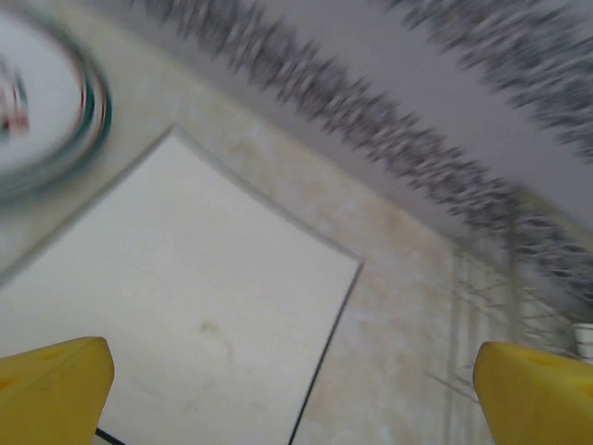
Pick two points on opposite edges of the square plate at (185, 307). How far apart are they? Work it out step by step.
Actual size ≈ 22.7 cm
Edge pixels: (64, 228), (305, 401)
Apparent size = √((305 - 64)² + (401 - 228)²) = 297 px
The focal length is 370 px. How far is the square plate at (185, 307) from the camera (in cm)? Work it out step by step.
Depth = focal length · actual size / apparent size = 370 · 22.7 / 297 = 28.3 cm
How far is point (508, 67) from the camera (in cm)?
30.3
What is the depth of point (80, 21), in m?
0.37
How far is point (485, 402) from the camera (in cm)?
9.0
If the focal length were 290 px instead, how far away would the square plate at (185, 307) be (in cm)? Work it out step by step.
Depth = focal length · actual size / apparent size = 290 · 22.7 / 297 = 22.2 cm
